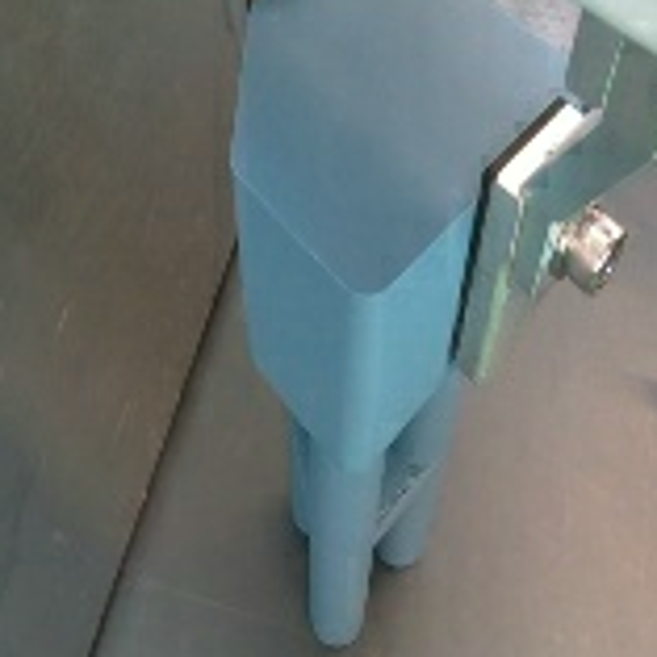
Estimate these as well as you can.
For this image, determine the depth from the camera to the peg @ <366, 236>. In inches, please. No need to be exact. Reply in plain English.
The camera is separated from the peg @ <366, 236> by 5 inches.
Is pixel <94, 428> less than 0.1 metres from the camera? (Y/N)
N
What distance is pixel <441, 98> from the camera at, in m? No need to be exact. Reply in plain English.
From the viewpoint of this photo, pixel <441, 98> is 0.14 metres away.
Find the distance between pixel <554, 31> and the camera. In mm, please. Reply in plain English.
The estimated depth of pixel <554, 31> from the camera is 359 millimetres.
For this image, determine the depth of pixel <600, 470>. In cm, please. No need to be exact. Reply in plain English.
The camera sees pixel <600, 470> at a depth of 26 centimetres.
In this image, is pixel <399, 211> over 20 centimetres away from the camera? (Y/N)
N
